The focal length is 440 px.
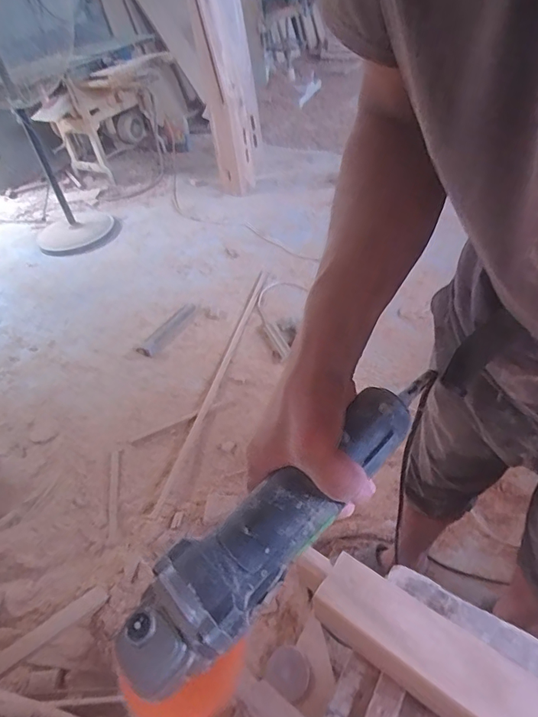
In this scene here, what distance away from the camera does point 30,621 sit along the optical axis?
104.6 cm

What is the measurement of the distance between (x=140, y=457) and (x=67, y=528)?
0.891ft

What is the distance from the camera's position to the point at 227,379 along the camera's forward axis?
156.1 cm

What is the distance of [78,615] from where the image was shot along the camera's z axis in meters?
1.009

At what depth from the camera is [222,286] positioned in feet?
6.360

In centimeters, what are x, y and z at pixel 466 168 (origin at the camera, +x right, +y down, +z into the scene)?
(10.6, -10.2, 23.8)

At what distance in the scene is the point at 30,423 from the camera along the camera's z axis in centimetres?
147.1

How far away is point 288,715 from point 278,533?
0.447ft

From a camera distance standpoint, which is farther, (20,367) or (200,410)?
(20,367)

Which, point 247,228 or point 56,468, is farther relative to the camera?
point 247,228

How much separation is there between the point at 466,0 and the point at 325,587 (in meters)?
0.388

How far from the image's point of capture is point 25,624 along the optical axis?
1.041 meters

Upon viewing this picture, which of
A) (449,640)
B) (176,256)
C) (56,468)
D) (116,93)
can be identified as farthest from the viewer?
(116,93)

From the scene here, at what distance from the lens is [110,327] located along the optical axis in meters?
1.825

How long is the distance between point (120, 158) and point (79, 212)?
1.780 ft

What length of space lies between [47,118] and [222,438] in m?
1.958

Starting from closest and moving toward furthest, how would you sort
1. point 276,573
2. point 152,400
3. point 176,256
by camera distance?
1. point 276,573
2. point 152,400
3. point 176,256

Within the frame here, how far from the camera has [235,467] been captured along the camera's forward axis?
131.7 cm

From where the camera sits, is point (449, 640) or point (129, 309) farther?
point (129, 309)

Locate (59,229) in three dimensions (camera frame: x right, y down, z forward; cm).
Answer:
(-102.4, -63.1, 216.7)

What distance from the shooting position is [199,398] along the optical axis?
4.939ft

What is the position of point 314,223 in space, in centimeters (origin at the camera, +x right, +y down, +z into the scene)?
(22.9, -67.8, 222.4)

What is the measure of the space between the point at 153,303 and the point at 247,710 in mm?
1721
